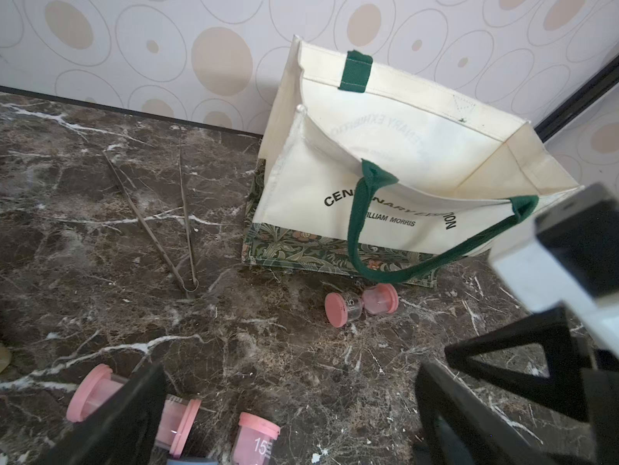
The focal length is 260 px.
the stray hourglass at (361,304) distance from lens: 362 millimeters
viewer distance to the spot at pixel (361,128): 363 millimeters
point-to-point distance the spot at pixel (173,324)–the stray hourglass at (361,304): 239 millimeters
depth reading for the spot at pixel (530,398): 189 millimeters
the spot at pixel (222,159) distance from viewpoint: 456 millimeters
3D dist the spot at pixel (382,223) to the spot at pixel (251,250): 182 millimeters
